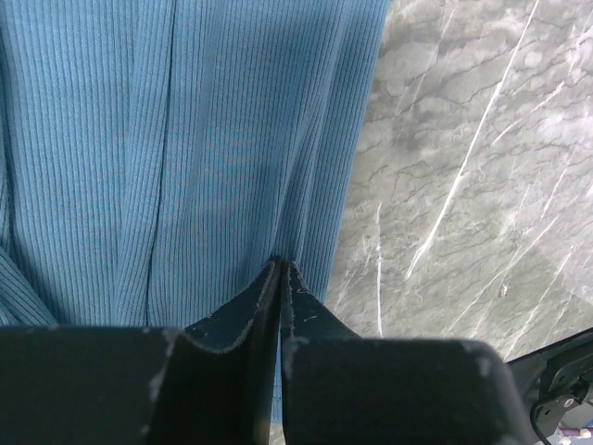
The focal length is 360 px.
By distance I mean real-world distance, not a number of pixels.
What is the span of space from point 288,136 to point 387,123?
0.04 meters

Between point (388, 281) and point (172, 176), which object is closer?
point (172, 176)

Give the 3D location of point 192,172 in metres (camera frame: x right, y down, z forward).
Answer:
(-0.034, -0.017, 0.121)

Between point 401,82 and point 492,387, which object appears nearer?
point 492,387

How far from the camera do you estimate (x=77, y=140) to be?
0.11 m

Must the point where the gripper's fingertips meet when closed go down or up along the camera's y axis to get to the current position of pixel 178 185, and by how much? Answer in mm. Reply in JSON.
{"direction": "up", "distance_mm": 31}

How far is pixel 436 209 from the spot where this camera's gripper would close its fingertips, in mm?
83

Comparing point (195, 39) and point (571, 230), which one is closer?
point (195, 39)

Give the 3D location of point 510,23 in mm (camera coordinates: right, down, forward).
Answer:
(89, -83, 148)

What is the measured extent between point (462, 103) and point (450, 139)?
16 millimetres

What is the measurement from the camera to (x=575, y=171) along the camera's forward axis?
20.4 centimetres

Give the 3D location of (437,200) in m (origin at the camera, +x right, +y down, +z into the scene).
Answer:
(0.068, -0.012, 0.173)

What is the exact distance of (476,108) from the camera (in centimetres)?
16.0

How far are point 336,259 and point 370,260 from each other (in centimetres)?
1.9

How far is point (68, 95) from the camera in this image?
4.00 inches

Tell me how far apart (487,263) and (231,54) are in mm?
179

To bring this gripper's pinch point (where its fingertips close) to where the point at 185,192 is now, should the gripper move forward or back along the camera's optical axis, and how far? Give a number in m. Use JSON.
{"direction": "back", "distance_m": 0.027}

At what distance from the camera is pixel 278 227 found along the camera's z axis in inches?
5.51

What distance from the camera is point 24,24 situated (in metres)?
0.09

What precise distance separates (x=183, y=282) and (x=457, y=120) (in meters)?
0.13

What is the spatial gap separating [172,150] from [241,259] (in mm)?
49

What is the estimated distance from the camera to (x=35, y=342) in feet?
0.11

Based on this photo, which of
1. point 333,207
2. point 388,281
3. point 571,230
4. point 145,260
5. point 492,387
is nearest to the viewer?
point 492,387

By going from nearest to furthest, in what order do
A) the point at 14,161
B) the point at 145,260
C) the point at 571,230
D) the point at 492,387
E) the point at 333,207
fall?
the point at 492,387, the point at 14,161, the point at 145,260, the point at 333,207, the point at 571,230

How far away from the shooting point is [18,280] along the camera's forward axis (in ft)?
0.37

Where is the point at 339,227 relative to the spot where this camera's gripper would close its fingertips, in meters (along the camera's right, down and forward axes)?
(0.024, -0.017, 0.003)

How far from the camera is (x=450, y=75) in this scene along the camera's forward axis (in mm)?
148
